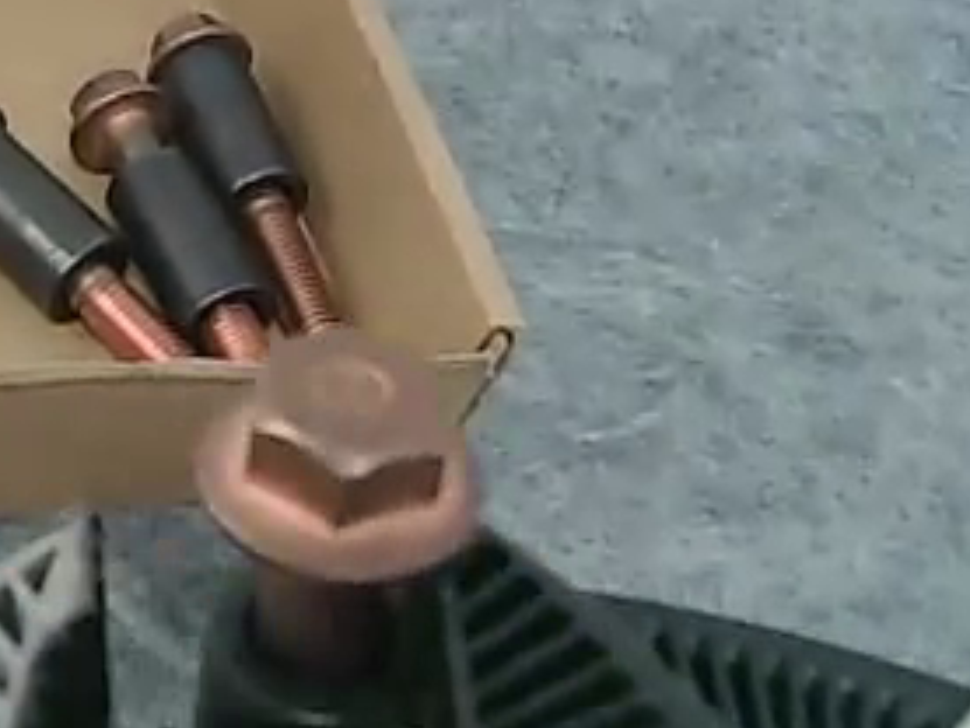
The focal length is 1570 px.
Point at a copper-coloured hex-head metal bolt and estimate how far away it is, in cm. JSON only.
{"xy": [334, 474], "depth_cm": 10.9}
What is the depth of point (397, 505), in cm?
11.2
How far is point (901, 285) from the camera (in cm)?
31.5
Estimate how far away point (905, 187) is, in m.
0.34
